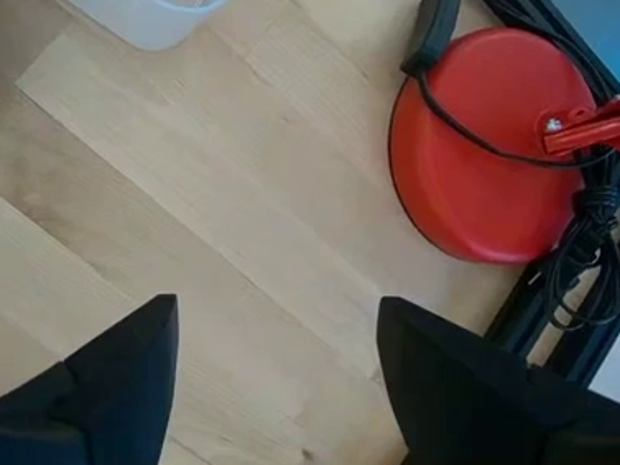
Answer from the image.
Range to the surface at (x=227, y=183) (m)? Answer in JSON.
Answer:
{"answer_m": 0.296}
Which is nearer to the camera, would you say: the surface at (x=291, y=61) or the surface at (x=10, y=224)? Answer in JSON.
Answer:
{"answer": "surface at (x=10, y=224)"}
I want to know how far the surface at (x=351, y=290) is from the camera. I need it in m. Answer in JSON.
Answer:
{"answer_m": 0.330}
